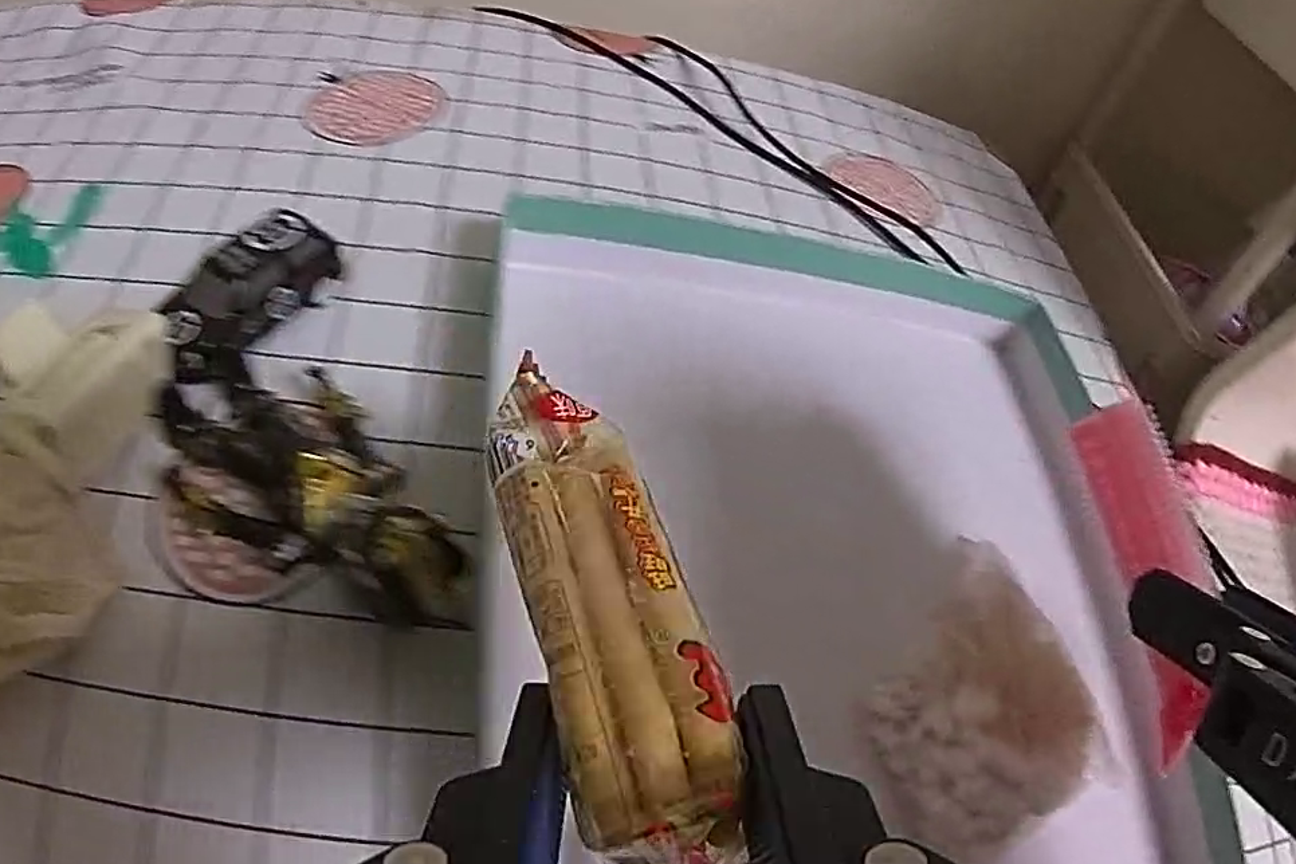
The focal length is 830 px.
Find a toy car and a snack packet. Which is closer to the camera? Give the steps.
Toy car: at (250, 282), depth ≈ 22.6 cm
Snack packet: at (612, 609), depth ≈ 12.1 cm
Comparison: 12.1 < 22.6
Closer: snack packet
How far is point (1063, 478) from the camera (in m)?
0.304
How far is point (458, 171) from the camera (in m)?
0.321
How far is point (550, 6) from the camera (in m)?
0.445
